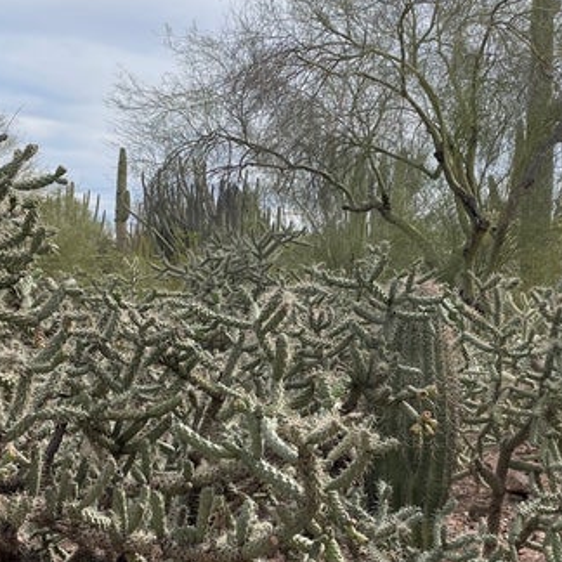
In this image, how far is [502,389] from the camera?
3.76 m

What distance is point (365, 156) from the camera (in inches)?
471

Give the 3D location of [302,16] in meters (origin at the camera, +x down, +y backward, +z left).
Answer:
(-2.69, -12.04, -0.23)

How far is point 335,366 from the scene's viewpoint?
135 inches

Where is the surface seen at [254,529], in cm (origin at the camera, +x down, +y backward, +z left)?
(45, -211, 5)

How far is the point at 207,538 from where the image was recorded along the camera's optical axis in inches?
86.4

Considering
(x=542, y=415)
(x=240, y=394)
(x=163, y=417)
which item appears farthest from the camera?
(x=542, y=415)

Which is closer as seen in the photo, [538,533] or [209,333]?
[209,333]

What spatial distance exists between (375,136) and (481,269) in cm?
210

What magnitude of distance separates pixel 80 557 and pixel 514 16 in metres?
10.00

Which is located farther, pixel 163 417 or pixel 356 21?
pixel 356 21

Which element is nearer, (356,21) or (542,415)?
(542,415)

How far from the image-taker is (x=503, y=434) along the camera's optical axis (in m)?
3.89

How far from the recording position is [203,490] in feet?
7.45

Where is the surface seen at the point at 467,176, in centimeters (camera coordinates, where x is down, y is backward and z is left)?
(-103, -1149, -184)

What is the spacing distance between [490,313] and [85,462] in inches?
79.0

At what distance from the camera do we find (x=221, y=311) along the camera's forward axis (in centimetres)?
322

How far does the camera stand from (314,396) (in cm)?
286

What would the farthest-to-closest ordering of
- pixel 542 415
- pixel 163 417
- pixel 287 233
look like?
pixel 287 233, pixel 542 415, pixel 163 417

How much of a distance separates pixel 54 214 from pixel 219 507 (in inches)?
490

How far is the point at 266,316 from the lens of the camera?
2.69 meters

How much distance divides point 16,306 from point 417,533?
1294mm

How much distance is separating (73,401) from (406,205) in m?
10.3
